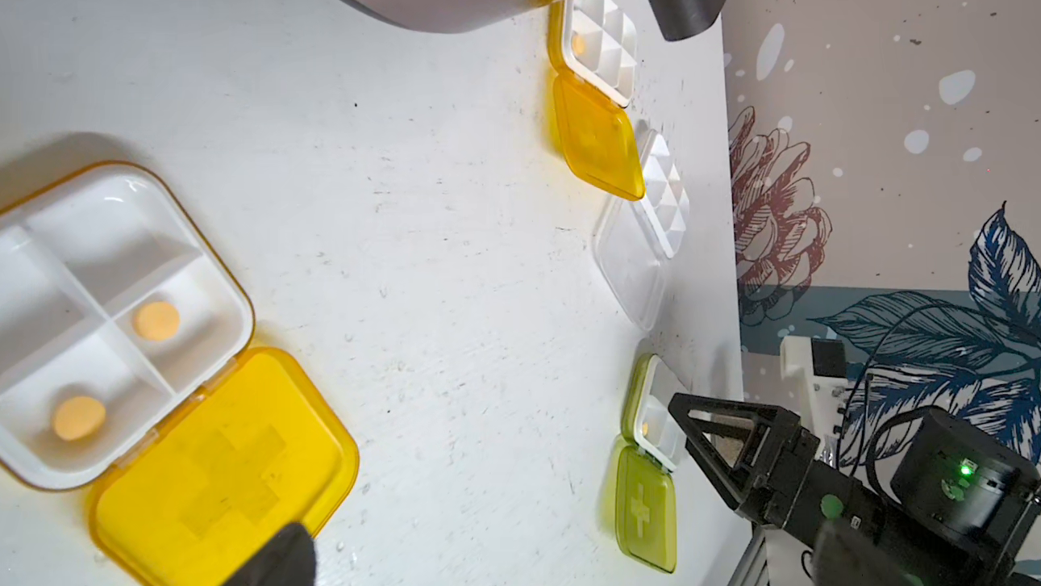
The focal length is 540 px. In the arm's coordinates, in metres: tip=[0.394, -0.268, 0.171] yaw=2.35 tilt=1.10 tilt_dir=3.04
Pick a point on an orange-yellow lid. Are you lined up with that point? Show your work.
Orange-yellow lid: pixel (250, 462)
Spot straight below the gripper: (179, 439)
Offset right in the picture ≈ 0.024 m
Offset up in the picture ≈ -0.013 m
Picture right, in the arm's axes = (cos(yaw), sin(yaw)) = (cos(2.35), sin(2.35)) = (-0.703, 0.711)
Picture up, in the arm's axes = (-sin(yaw), cos(yaw)) = (-0.711, -0.703)
Move = offset right × picture right + offset up × picture up = 0.024 × (-0.703, 0.711) + (-0.013) × (-0.711, -0.703) = (-0.008, 0.026) m
Goal = tip + move = (0.394, -0.268) + (-0.008, 0.026) = (0.386, -0.242) m
Length of the move = √((-0.008)² + 0.026²) = 0.027 m
Lined up (within 0.02 m)? 0.027 ≥ 0.02, so no
